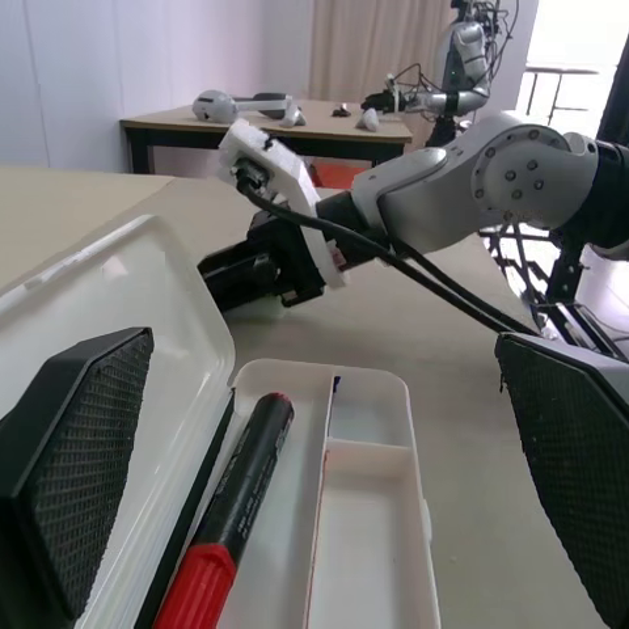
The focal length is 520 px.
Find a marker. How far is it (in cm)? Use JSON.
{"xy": [227, 524], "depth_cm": 19.1}
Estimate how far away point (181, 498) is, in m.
0.20
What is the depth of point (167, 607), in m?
0.16
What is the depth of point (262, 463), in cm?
22.3
